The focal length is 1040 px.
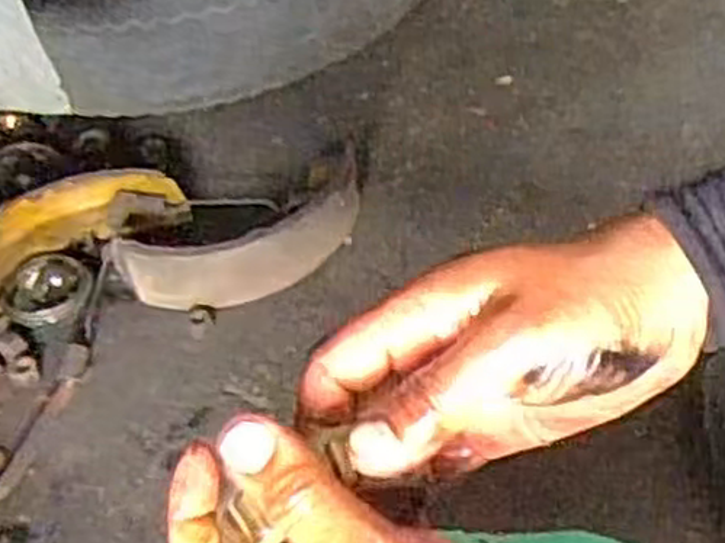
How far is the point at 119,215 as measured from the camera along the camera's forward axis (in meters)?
0.994

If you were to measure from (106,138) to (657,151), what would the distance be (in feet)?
1.948

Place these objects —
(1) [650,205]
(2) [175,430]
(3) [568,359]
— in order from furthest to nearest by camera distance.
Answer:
1. (2) [175,430]
2. (1) [650,205]
3. (3) [568,359]

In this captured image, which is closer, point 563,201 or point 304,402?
point 304,402

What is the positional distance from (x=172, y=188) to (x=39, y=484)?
304mm

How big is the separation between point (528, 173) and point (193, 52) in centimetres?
37.1

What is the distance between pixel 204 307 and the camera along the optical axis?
951 millimetres

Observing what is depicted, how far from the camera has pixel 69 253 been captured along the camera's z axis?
0.993 m

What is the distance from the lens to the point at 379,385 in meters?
0.380

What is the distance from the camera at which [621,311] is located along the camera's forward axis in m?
0.346

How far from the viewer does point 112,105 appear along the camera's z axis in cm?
112.2

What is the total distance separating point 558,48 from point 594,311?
35.85 inches

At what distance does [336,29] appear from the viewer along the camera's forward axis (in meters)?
1.123

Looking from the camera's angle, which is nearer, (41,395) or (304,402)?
(304,402)

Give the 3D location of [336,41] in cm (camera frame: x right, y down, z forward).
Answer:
(-2.9, -25.2, 113.2)

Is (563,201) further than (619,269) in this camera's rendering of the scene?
Yes

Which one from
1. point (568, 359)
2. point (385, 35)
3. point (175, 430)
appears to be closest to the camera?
point (568, 359)

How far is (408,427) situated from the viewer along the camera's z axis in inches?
13.65

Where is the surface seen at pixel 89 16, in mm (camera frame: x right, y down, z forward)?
(-272, -254, 1034)

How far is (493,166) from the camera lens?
1.058 meters

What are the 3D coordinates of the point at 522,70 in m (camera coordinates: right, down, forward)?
(0.182, -0.229, 1.169)

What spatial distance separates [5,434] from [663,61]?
2.614 ft

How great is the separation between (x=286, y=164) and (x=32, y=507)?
1.321ft
